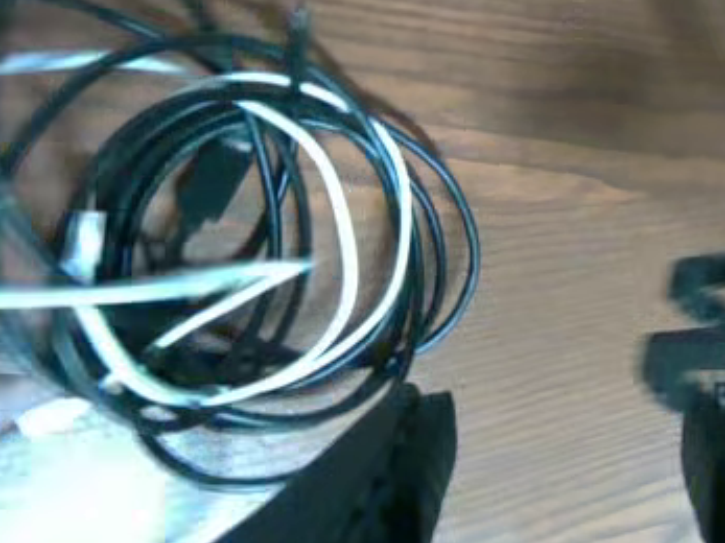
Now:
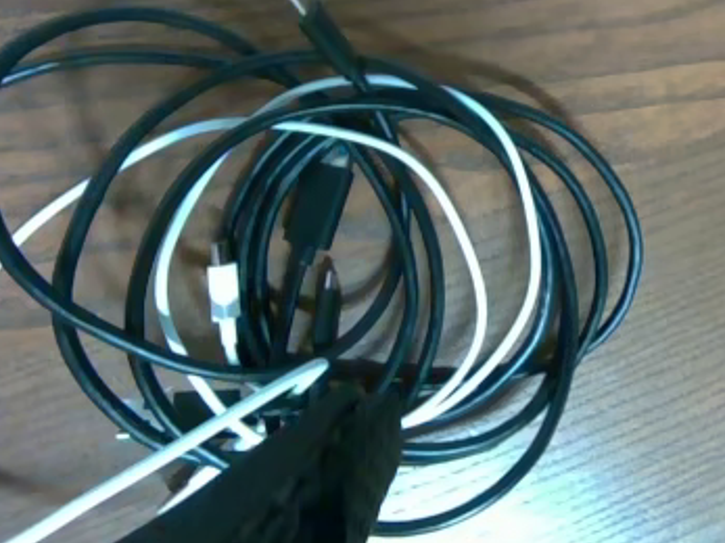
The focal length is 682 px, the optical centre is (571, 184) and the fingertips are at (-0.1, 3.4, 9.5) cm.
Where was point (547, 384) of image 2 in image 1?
[370, 379]
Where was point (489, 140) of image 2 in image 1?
[385, 163]
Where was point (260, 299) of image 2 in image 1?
[129, 236]
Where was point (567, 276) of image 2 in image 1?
[417, 289]
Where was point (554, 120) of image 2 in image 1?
[429, 157]
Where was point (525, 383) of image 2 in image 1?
[349, 375]
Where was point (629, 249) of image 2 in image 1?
[466, 278]
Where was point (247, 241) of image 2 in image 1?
[134, 196]
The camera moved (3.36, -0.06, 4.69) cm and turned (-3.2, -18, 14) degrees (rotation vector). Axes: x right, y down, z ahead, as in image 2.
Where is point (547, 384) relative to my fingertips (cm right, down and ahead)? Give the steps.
In image 1: (370, 379)
Lens distortion: small
Corrected for the turn = (370, 379) rotated by (3.2, 18, -14) degrees = (635, 348)
Shift in x = 635 - 547 = 88 px
Pixels from centre = 635 - 571 = 64 px
Depth = (focal length × move right - pixels from centre × move ahead) / shift = (682 × 3.36 - 64 × 4.69) / 88 = (2291.52 - 300.16) / 88 = 1991.36 / 88 = 22.6 cm
Right of the camera = (x - centre x) × depth / focal length = (547 - 571) × 22.6 / 682 = -0.8 cm
Down from the camera = (y - centre y) × depth / focal length = (384 - 184) × 22.6 / 682 = 6.6 cm
From the fingertips = (right, down, depth) - fingertips = (-0.8, 6.6, 22.6) - (-0.1, 3.4, 9.5) = (-0.7, 3.2, 13.1) cm
If I closed now, would that point be between the fingertips? no
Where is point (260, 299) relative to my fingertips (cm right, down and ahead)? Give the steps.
In image 1: (129, 236)
Lens distortion: small
Corrected for the turn = (129, 236) rotated by (3.2, 18, -14) degrees = (406, 261)
Shift in x = 406 - 260 = 146 px
Pixels from centre = 406 - 571 = -165 px
Depth = (focal length × move right - pixels from centre × move ahead) / shift = (682 × 3.36 - (-165) × 4.69) / 146 = (2291.52 - (-773.85)) / 146 = 3065.37 / 146 = 21.0 cm
Right of the camera = (x - centre x) × depth / focal length = (260 - 571) × 21.0 / 682 = -9.6 cm
Down from the camera = (y - centre y) × depth / focal length = (299 - 184) × 21.0 / 682 = 3.5 cm
From the fingertips = (right, down, depth) - fingertips = (-9.6, 3.5, 21.0) - (-0.1, 3.4, 9.5) = (-9.5, 0.1, 11.5) cm
If I closed now, would that point be between the fingertips? no
